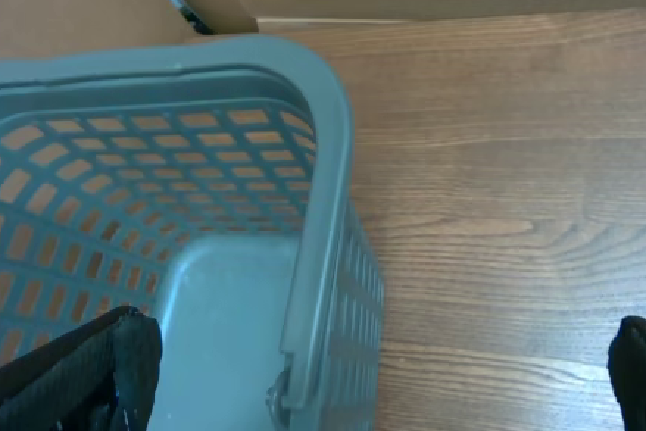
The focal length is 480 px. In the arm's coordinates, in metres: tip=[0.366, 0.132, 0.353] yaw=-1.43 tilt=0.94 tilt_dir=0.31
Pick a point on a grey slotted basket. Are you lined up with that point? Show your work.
Grey slotted basket: pixel (128, 175)
Spot straight below the gripper: (471, 392)
Offset right in the picture ≈ -0.254 m
Offset up in the picture ≈ 0.153 m
Picture right, in the arm's axes = (cos(yaw), sin(yaw)) = (cos(-1.43), sin(-1.43)) = (0.140, -0.990)
Picture up, in the arm's axes = (-sin(yaw), cos(yaw)) = (0.990, 0.140)
Move = offset right × picture right + offset up × picture up = -0.254 × (0.140, -0.990) + 0.153 × (0.990, 0.140) = (0.116, 0.273) m
Target = tip + move = (0.366, 0.132) + (0.116, 0.273) = (0.482, 0.405) m
Length of the move = √(0.116² + 0.273²) = 0.297 m
Lined up (within 0.02 m)? 0.297 ≥ 0.02, so no
